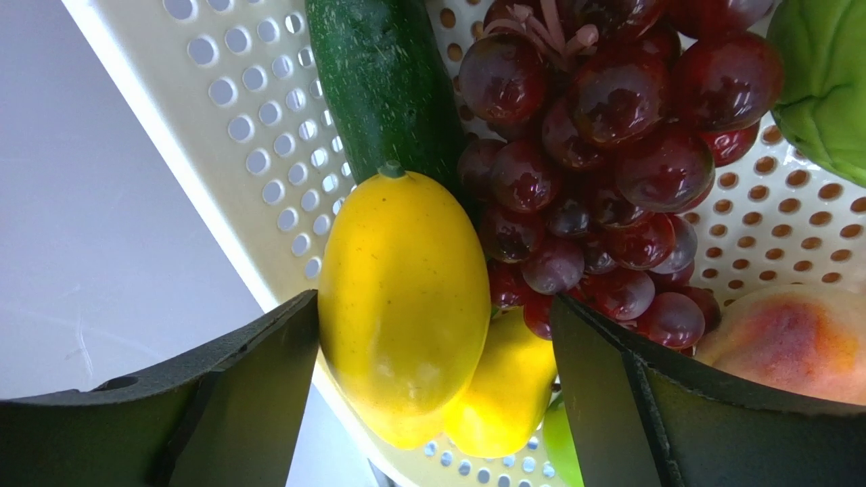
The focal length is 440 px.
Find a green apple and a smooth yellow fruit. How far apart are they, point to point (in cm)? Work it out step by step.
Green apple: pixel (557, 431), depth: about 20.5 cm
Smooth yellow fruit: pixel (404, 288), depth: about 12.0 cm
Difference across the image: about 9.9 cm
Depth difference = 20.5 - 12.0 = 8.5 cm
Straight-line distance = sqrt(difference across the image^2 + depth difference^2) = sqrt(9.9^2 + 8.5^2) = 13.0 cm
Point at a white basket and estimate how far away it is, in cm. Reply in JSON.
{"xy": [197, 55], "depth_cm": 11.8}
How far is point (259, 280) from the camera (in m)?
0.14
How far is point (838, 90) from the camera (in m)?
0.09
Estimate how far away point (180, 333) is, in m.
0.19
